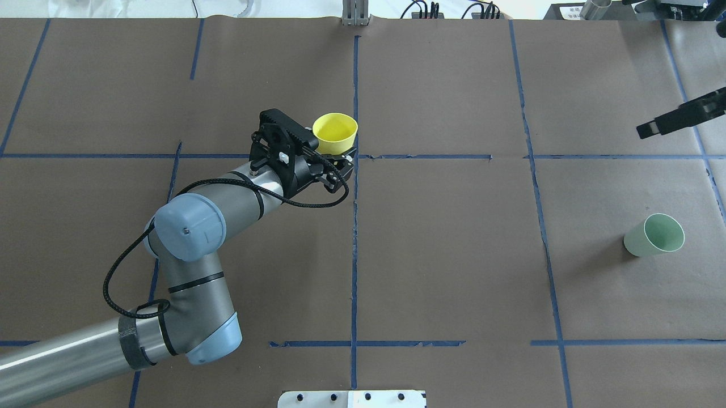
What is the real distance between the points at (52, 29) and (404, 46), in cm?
90.6
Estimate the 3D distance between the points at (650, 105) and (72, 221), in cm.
132.9
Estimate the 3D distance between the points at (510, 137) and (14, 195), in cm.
110.3
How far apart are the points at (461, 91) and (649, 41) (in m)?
0.517
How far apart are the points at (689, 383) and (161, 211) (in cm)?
93.9
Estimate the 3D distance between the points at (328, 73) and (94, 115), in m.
0.559
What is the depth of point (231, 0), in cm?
119.4
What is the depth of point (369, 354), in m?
0.749
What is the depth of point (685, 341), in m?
0.763
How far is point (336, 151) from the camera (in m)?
0.651
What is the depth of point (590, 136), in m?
0.924
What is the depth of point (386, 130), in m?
0.927
